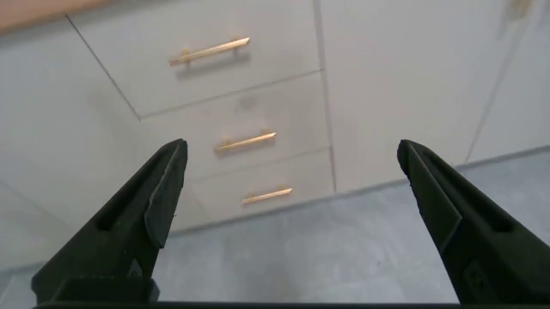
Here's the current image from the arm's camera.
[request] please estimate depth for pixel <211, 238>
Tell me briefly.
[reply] Somewhere near 99.3 cm.
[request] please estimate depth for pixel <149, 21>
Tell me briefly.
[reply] Somewhere near 47.4 cm.
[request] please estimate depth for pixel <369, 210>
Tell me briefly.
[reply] Somewhere near 92.8 cm.
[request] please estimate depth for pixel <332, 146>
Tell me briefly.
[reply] Somewhere near 77.3 cm.
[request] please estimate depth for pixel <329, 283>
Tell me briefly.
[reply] Somewhere near 83.5 cm.
